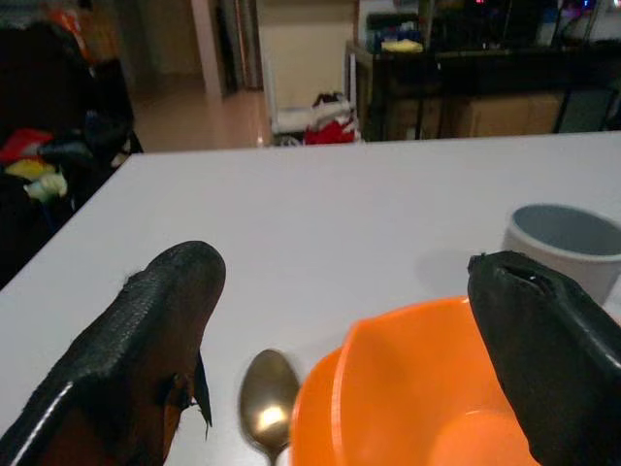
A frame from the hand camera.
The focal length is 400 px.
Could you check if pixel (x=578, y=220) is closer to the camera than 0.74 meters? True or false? True
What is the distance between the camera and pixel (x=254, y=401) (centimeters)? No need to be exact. Depth: 26 centimeters.
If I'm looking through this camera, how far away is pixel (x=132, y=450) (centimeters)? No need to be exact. 6 centimeters or so.
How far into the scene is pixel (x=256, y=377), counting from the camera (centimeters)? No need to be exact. Estimated at 28 centimeters.
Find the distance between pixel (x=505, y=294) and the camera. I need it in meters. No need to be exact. About 0.08 meters from the camera.
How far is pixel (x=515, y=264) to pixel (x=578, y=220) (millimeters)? Just about 267 millimeters.
